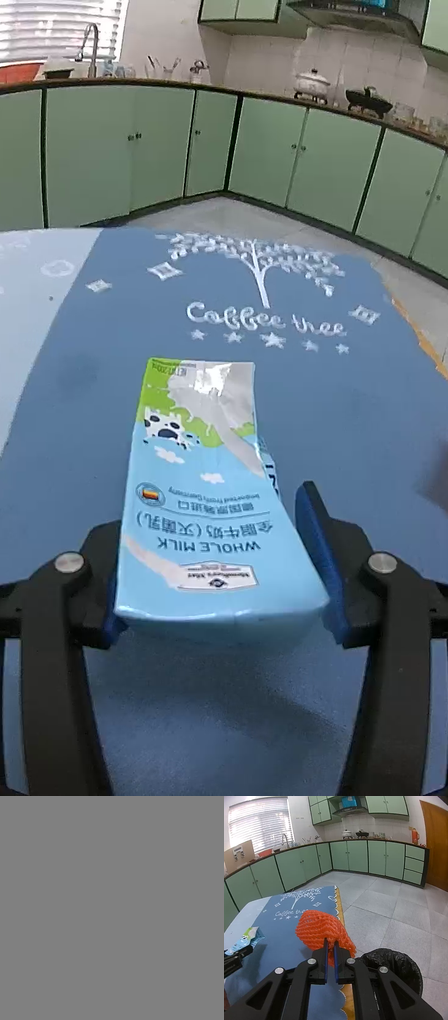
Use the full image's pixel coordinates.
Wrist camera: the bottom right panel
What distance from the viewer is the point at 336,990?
0.14 metres

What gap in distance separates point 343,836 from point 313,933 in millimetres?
2605

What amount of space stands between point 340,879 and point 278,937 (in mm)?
1877

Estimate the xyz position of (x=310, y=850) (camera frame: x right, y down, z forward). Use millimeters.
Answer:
(-486, -1158, 1863)

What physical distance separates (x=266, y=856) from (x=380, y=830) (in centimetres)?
236.6

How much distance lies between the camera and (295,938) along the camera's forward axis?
0.816ft

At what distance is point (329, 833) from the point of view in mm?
2550

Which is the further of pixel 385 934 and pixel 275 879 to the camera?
pixel 275 879

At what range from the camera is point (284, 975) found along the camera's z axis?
0.193 feet

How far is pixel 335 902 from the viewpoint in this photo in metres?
0.38

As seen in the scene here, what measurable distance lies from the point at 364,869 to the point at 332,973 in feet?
7.28

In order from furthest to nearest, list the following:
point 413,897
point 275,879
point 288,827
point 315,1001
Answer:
point 288,827
point 275,879
point 413,897
point 315,1001

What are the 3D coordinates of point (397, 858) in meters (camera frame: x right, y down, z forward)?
(1.120, -0.901, 1.535)

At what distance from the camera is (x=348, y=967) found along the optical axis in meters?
0.07

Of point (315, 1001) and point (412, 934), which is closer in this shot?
point (315, 1001)

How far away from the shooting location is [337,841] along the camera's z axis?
6.725ft

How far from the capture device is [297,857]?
1.68 m
